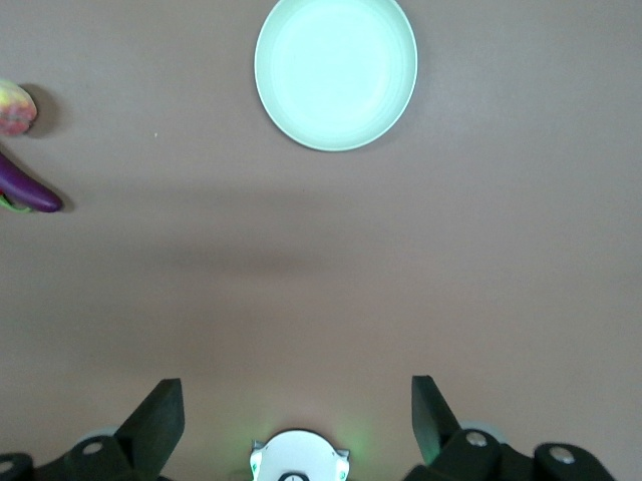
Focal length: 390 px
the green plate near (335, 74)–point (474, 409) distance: 614 mm
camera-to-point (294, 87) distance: 562 mm
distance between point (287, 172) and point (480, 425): 567 mm
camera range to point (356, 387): 693 mm
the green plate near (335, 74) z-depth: 556 mm
